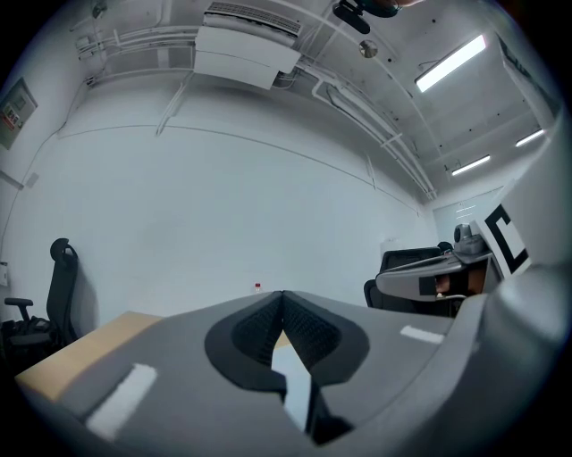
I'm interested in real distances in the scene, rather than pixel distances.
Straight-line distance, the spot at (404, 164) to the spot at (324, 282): 284.2 cm.
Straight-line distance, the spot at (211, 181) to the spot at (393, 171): 361.7 cm.
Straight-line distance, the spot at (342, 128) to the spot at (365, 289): 240.8 cm.
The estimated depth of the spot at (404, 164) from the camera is 202.4 cm.
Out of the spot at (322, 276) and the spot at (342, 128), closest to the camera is the spot at (322, 276).
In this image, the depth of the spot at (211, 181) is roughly 84.8 cm.
